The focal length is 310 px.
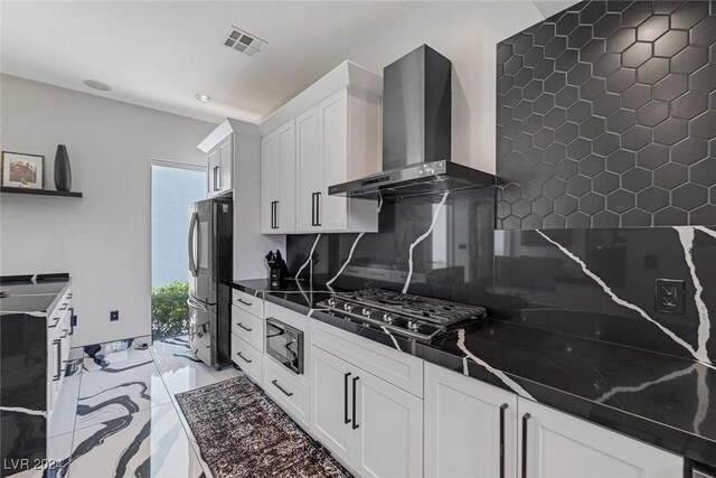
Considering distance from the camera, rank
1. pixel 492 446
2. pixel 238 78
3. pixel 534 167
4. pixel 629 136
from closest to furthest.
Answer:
pixel 492 446, pixel 629 136, pixel 534 167, pixel 238 78

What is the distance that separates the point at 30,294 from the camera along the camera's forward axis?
2.25 m

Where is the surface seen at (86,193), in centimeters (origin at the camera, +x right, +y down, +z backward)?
(-288, -49, -335)

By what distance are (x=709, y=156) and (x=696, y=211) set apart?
190mm

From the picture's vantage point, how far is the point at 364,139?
2.18m

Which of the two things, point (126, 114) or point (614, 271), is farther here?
point (126, 114)

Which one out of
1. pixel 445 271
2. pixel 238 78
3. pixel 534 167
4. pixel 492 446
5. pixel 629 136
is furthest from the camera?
pixel 238 78

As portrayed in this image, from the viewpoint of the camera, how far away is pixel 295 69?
116 inches

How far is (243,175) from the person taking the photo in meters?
3.05

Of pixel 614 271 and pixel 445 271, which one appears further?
pixel 445 271

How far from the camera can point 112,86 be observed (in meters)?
3.19

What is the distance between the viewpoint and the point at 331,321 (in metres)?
1.67

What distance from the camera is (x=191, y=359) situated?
3.29 meters

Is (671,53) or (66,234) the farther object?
(66,234)

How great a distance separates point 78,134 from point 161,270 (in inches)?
65.5

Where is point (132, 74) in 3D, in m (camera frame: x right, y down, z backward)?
(-2.12, -1.54, -2.96)

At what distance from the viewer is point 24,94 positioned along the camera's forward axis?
303cm

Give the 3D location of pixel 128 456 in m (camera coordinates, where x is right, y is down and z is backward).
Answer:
(-1.36, 1.28, -1.86)

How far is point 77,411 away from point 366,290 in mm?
2305

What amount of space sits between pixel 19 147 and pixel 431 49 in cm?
386

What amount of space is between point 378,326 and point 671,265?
3.70ft

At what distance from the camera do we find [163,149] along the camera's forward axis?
3787mm

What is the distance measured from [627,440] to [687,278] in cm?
70
